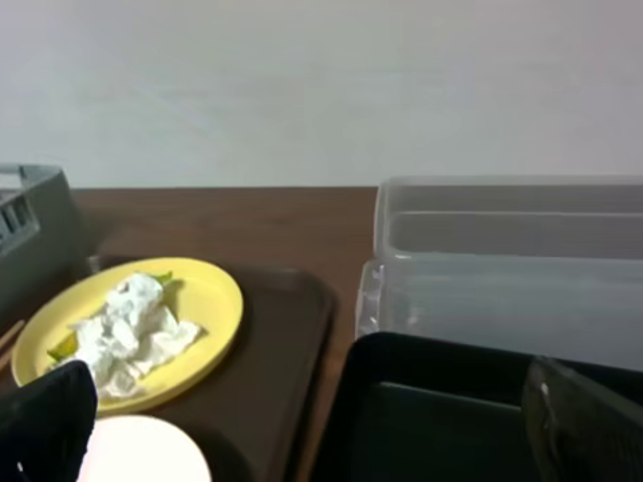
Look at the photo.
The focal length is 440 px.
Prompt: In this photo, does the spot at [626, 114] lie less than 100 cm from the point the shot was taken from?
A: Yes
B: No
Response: A

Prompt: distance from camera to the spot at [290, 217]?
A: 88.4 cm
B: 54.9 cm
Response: B

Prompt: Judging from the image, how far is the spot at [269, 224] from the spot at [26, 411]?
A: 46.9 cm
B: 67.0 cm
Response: A

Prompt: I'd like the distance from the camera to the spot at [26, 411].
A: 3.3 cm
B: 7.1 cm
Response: B

